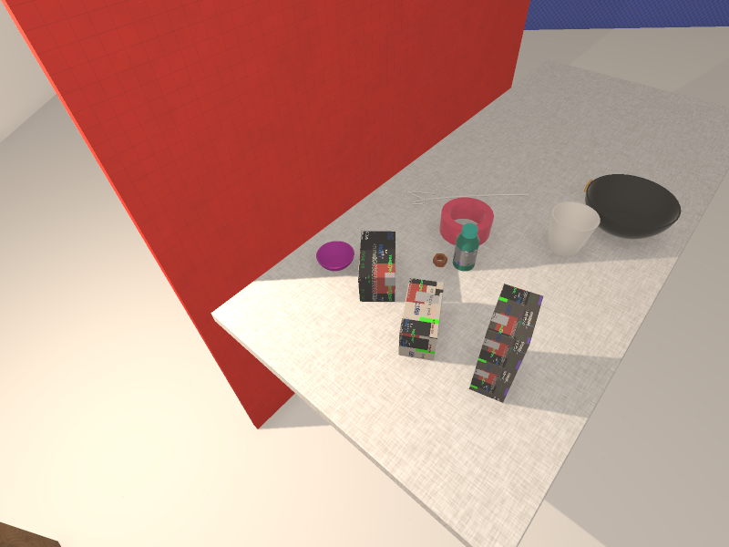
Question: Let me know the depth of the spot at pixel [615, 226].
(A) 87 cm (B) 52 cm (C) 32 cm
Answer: A

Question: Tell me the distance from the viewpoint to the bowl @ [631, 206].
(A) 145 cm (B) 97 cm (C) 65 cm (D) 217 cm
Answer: B

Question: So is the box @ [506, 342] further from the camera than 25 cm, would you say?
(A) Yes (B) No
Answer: A

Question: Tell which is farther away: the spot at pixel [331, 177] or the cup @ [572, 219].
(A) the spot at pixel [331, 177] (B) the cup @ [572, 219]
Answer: A

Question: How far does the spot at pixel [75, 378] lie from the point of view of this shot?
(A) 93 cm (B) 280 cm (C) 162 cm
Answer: C

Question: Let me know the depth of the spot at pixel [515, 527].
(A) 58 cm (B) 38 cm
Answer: A

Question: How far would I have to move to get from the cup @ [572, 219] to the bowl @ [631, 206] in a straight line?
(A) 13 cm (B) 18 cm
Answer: B

